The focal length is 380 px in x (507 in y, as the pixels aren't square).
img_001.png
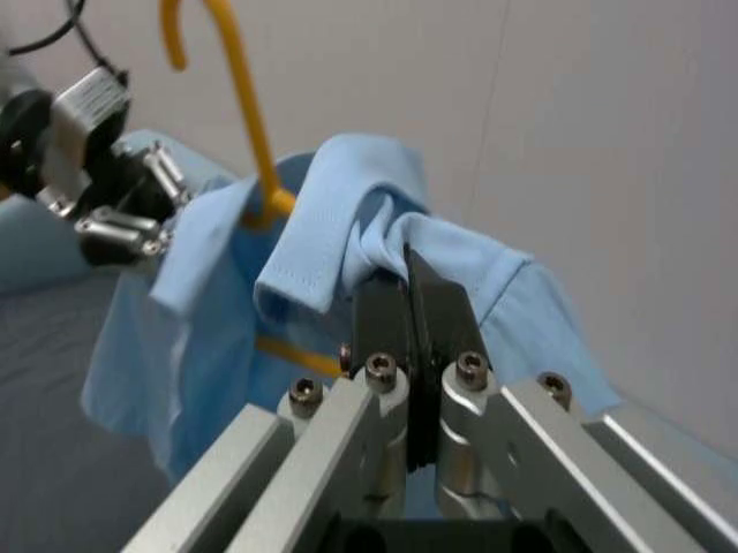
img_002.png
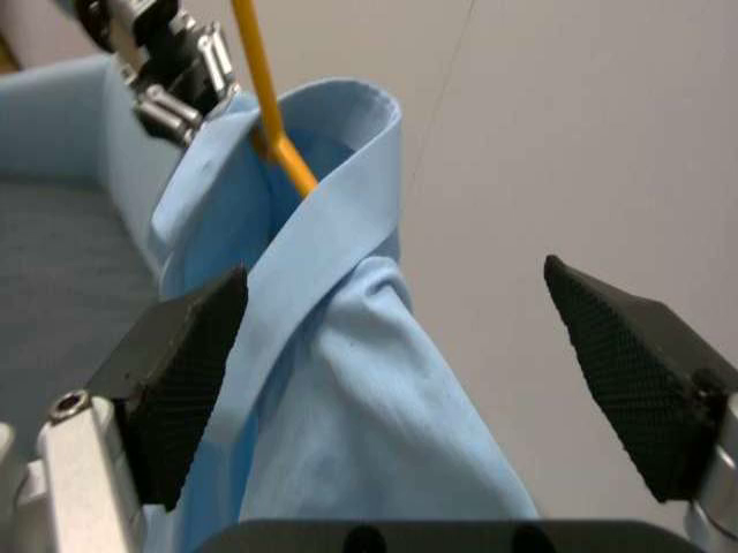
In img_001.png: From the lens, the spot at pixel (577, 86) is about 56cm away.
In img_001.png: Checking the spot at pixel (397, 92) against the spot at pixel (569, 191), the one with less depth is the spot at pixel (569, 191).
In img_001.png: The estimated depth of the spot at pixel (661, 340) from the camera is 55cm.
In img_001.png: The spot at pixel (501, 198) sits 67cm from the camera.
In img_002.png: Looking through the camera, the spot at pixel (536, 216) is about 64cm away.
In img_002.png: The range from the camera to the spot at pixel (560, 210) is 61cm.
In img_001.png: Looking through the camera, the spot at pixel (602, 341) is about 60cm away.
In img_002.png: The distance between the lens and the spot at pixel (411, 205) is 79cm.
